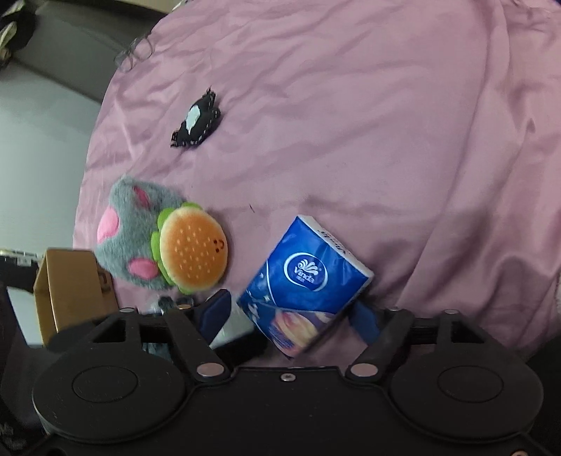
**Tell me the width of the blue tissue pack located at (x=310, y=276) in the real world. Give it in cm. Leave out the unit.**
4.3

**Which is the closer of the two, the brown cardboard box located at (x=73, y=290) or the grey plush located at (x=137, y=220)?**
grey plush

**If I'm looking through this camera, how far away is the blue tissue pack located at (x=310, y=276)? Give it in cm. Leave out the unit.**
11.7

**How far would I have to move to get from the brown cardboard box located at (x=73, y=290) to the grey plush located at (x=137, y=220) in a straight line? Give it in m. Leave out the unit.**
0.172

